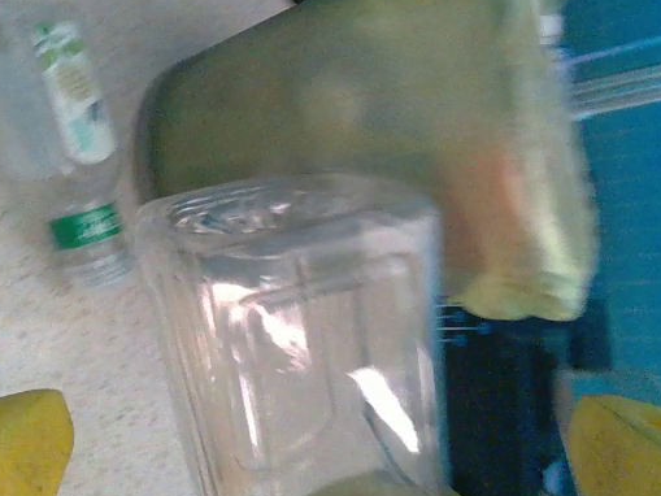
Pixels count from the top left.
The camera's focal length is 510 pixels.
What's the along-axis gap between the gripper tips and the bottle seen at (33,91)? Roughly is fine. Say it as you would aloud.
Twenty centimetres
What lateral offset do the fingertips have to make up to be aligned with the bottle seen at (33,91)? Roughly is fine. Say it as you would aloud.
Fifteen centimetres left
